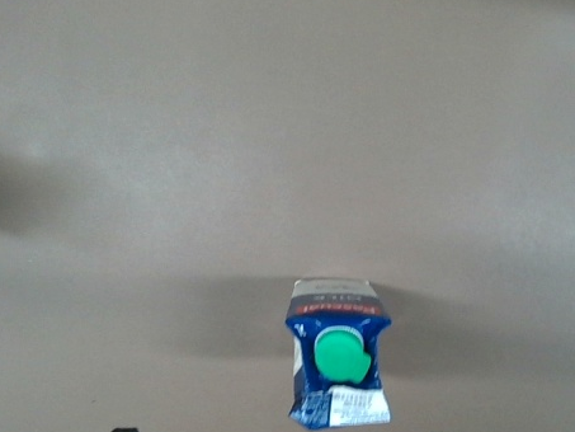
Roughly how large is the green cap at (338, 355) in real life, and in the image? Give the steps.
True span ≈ 3.5 cm
Endpoints: (315, 355), (370, 355)
Span in the image = 370 - 315 = 55 px
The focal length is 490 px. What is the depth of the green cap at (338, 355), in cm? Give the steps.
Depth = focal length · true span / span in the image = 490 · 3.5 / 55 = 31.2 cm
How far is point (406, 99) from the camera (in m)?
0.484
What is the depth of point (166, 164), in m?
0.493
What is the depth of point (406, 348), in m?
0.513
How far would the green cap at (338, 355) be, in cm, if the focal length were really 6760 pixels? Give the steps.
Depth = focal length · true span / span in the image = 6760 · 3.5 / 55 = 430.2 cm
